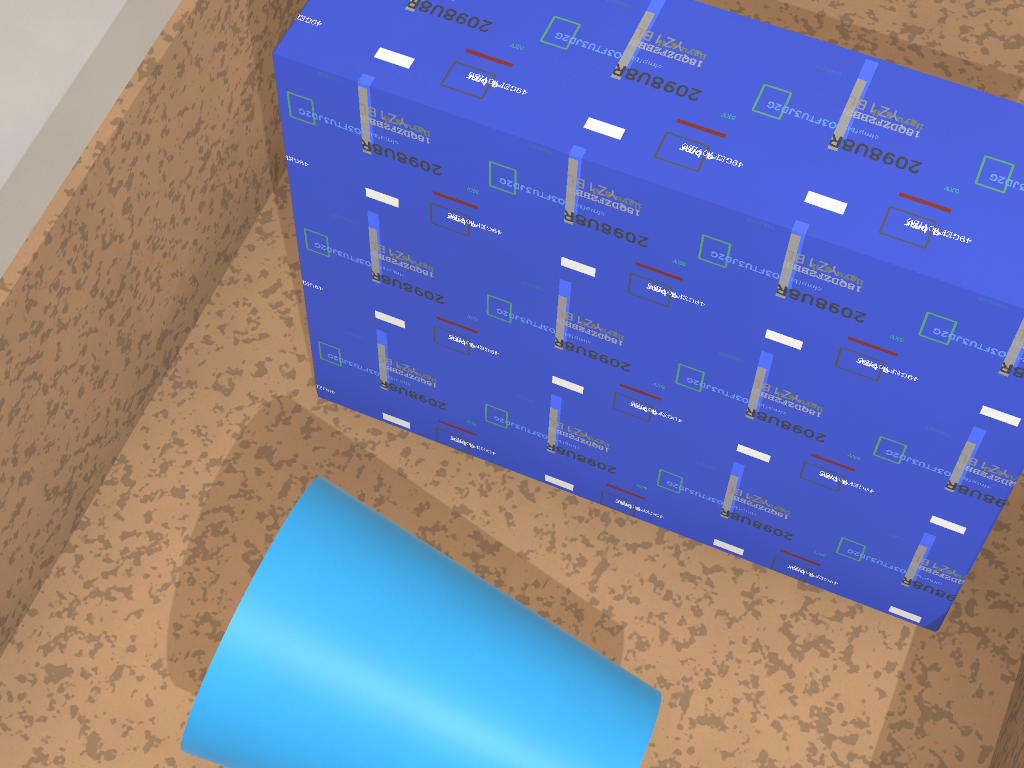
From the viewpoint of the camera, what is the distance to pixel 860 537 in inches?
20.14

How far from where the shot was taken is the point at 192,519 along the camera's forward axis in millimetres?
566

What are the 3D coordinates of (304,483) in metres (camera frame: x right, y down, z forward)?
(-0.067, 0.032, 0.571)

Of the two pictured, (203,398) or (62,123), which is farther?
(62,123)

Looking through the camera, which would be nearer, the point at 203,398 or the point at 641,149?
the point at 641,149

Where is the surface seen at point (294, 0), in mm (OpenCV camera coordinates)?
(-72, -127, 582)

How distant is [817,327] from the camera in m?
0.442

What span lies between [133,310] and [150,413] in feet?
0.159

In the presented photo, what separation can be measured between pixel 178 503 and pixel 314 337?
0.073 m

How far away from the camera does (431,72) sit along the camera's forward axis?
441mm

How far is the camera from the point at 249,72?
0.568 meters

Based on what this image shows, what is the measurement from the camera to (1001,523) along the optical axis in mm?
560

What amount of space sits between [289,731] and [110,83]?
0.991ft

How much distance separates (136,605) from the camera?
0.552 metres

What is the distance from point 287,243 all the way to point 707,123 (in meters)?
0.221

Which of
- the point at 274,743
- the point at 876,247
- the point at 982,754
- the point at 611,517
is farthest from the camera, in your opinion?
the point at 611,517

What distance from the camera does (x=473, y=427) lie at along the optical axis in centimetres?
55.3

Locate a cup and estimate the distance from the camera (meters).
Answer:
(402, 663), 0.444 meters
